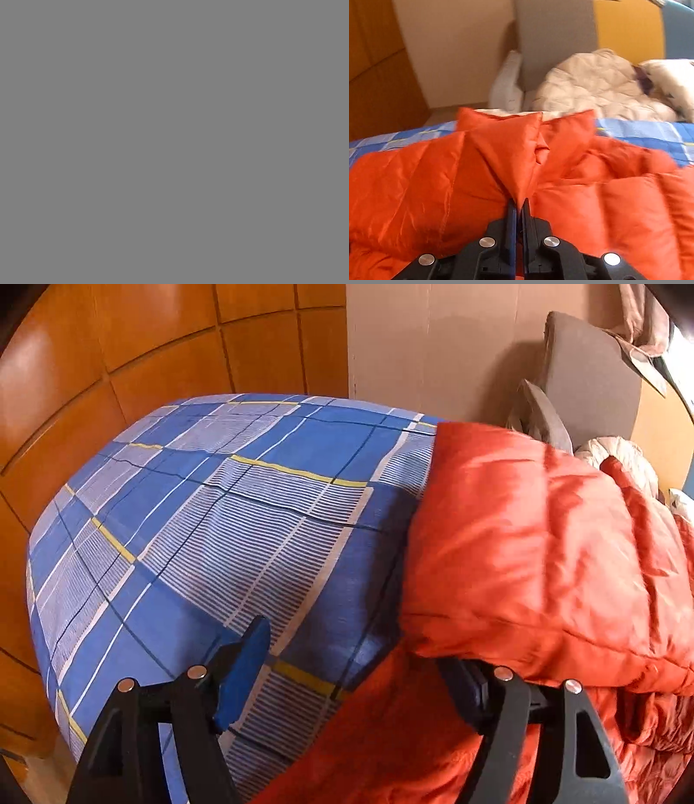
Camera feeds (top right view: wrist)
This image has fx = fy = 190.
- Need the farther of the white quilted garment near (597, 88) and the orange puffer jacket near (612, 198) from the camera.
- the white quilted garment
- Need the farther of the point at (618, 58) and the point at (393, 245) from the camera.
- the point at (618, 58)
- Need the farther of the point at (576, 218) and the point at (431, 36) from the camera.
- the point at (431, 36)
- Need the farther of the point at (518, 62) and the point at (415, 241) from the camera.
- the point at (518, 62)
